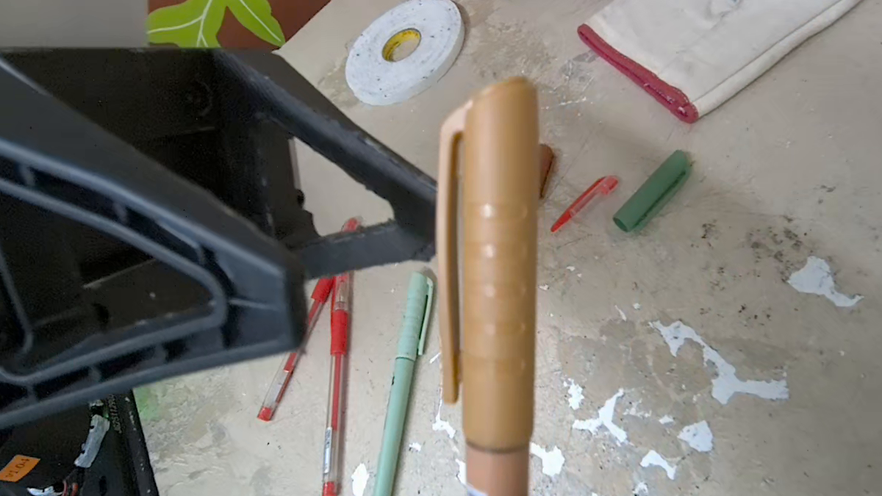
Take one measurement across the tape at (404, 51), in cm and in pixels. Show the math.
Actual span ≈ 12.0 cm
Edge pixels: (351, 88), (459, 12)
Span in pixels = sqrt((459 - 351)^2 + (88 - 12)^2) = 132 px
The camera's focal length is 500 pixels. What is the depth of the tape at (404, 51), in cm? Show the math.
Distance from the camera = focal length * actual span / span in pixels = 500 * 12.0 / 132 = 45.5 cm
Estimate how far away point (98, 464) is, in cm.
36.5
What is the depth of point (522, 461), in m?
0.086
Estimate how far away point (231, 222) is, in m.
0.081
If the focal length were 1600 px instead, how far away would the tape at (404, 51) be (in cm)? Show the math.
Distance from the camera = focal length * actual span / span in pixels = 1600 * 12.0 / 132 = 145.5 cm
